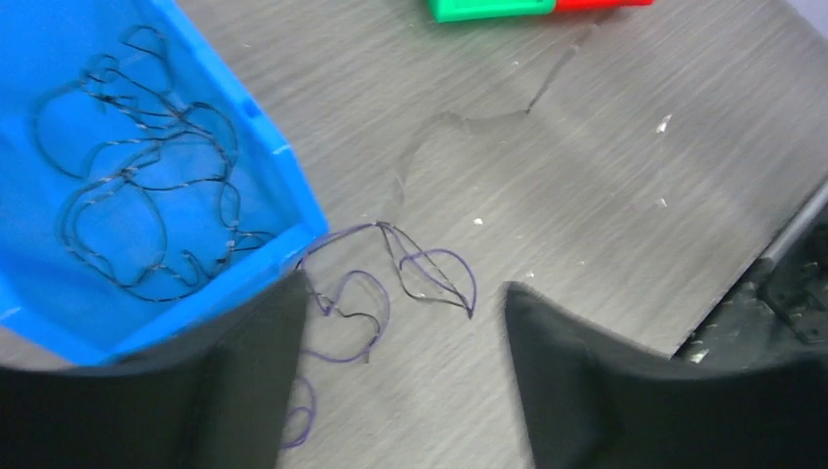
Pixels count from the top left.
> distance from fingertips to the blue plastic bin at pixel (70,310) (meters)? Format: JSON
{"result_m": 0.267}
